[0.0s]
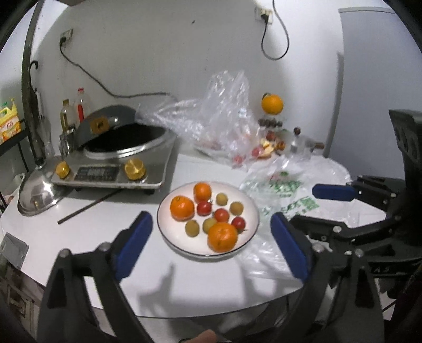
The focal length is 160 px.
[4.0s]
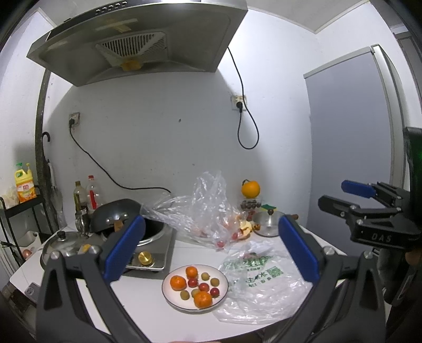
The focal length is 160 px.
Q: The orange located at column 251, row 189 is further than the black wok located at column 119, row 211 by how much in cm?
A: Around 22.8 cm
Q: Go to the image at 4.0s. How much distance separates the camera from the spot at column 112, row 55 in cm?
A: Around 51.3 cm
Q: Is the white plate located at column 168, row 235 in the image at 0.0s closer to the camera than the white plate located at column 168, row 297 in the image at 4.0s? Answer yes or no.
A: Yes
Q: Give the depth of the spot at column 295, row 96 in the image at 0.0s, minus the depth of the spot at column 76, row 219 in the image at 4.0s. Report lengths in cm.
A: 13.9 cm
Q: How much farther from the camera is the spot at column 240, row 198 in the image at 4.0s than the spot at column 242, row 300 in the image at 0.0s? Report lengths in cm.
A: 75.0 cm
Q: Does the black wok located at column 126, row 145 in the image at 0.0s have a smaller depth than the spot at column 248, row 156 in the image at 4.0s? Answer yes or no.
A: Yes
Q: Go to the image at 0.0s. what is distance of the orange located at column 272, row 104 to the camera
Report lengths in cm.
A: Around 59.1 cm
